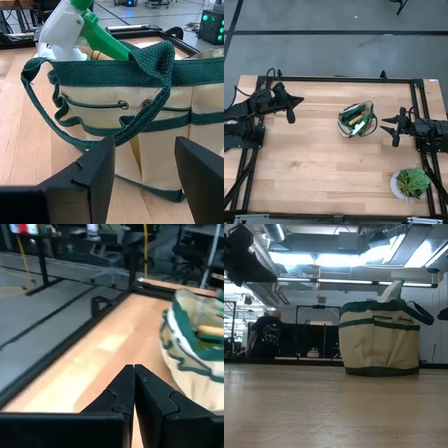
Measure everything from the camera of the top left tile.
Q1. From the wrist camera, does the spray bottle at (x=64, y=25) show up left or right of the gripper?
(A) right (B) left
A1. (B) left

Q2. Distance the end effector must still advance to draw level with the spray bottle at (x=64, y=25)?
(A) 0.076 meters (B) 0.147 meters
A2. (A) 0.076 meters

